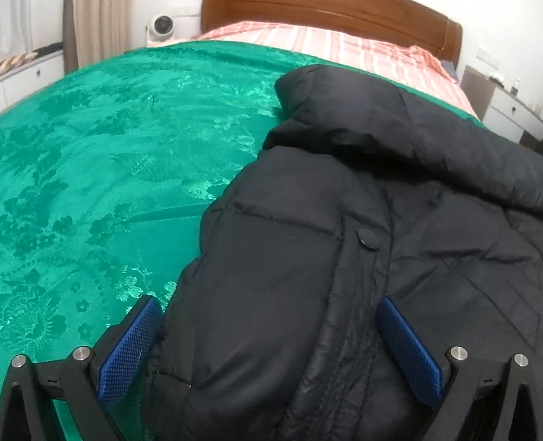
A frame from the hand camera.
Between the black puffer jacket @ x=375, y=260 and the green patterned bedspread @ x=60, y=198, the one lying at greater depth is the green patterned bedspread.
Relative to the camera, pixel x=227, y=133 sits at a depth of 0.27 meters.
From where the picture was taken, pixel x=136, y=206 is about 0.17 meters away.
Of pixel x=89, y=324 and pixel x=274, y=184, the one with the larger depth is pixel x=274, y=184.
